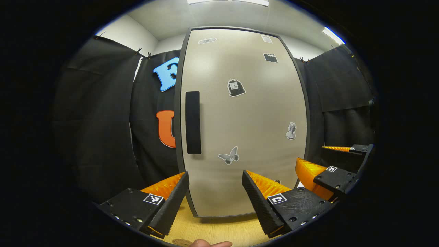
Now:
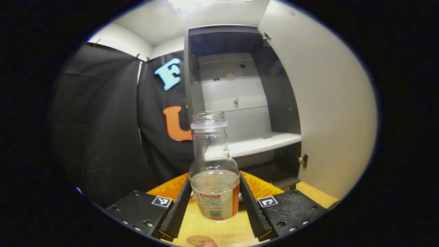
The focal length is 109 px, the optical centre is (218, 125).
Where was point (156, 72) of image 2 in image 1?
[155, 70]
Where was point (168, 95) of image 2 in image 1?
[164, 97]
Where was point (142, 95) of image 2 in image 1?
[137, 92]
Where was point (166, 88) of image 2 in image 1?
[162, 89]
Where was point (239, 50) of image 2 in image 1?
hidden
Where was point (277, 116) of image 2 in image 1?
hidden
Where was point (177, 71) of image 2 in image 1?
[175, 72]
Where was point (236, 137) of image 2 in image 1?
hidden
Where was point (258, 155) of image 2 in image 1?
hidden
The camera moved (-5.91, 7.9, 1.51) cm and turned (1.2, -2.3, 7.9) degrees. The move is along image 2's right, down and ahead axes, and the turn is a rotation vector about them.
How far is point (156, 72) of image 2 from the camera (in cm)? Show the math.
Match in image 1: (155, 70)
Lens distortion: too large to triangulate
Depth by eye ~ 77.7 cm
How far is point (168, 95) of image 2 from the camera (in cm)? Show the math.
Match in image 1: (164, 97)
Lens distortion: too large to triangulate
Depth by eye ~ 77.5 cm
